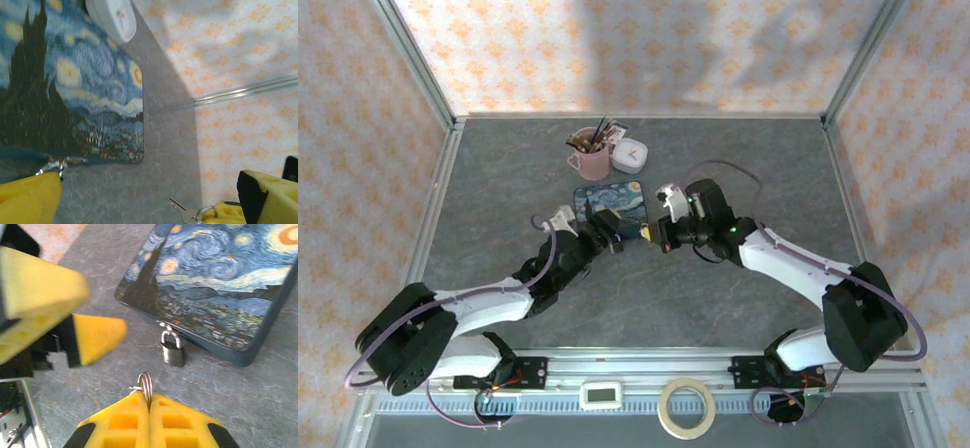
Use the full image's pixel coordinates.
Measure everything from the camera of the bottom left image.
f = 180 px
- farther from camera (the key seen at [145, 384] vs point [211, 387]): point [211, 387]
- point [62, 424] camera range: 30.0 cm
- Euclidean distance the key seen at [145, 384] to point [7, 282]: 7.8 cm
- depth difference (point [278, 418] farther than point [271, 300]): 3.1 cm
- depth to point [197, 430]: 6.0 cm
- depth reading for point [264, 317]: 13.9 cm
